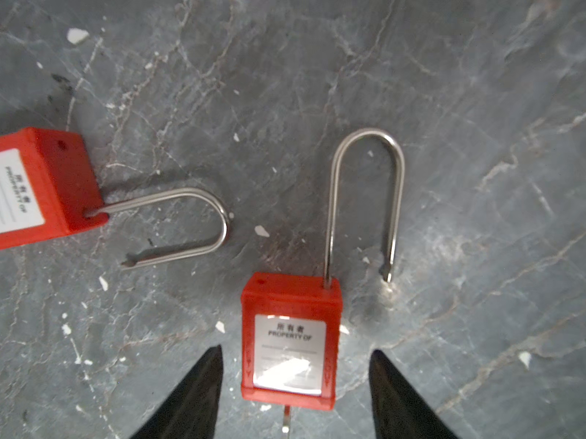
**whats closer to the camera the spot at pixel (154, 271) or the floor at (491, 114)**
The floor at (491, 114).

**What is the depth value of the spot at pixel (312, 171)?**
About 10.1 centimetres.

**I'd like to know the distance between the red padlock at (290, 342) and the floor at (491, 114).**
About 11.0 centimetres.

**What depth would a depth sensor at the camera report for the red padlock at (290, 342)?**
About 9.5 centimetres.

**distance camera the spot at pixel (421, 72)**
About 9.0 centimetres.

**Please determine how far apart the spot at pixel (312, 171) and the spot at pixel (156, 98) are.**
About 7.0 centimetres.

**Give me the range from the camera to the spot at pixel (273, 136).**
About 10.0 centimetres.

